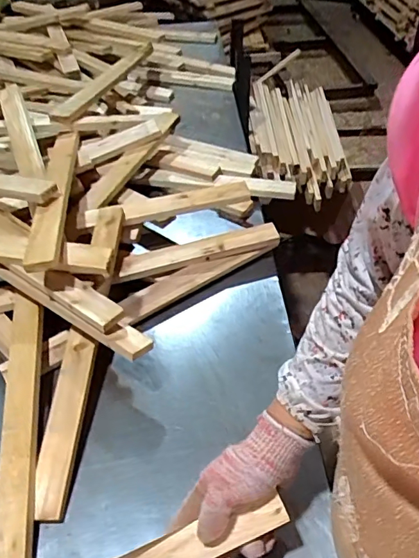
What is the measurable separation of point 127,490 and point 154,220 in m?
0.474

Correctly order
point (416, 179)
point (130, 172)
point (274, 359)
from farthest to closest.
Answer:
1. point (130, 172)
2. point (274, 359)
3. point (416, 179)

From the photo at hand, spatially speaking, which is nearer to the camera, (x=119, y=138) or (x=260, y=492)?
(x=260, y=492)

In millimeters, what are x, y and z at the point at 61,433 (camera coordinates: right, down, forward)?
(-185, 197, 584)

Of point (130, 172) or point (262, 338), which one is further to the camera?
point (130, 172)

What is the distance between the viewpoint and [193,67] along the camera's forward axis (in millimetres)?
1449

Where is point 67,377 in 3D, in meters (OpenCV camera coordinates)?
(-0.189, 0.135, 0.630)

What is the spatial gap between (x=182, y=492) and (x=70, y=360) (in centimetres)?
23.5

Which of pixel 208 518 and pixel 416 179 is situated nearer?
pixel 416 179

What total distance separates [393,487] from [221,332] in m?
0.528

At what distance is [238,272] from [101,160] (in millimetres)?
358

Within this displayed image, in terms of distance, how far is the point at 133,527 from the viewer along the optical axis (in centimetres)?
52.1

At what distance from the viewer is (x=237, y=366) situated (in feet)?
2.264

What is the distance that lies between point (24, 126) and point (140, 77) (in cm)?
56.6

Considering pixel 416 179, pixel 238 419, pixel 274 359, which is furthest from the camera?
pixel 274 359

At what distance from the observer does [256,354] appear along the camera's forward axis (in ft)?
2.305

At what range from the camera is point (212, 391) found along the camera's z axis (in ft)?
2.164

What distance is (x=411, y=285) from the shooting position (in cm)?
22.9

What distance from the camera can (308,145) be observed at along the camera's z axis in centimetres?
143.8

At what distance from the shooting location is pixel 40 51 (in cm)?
134.6

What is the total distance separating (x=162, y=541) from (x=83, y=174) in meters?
0.695

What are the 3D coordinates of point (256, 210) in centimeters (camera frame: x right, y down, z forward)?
(9.6, -13.0, 94.9)

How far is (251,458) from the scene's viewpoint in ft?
1.437
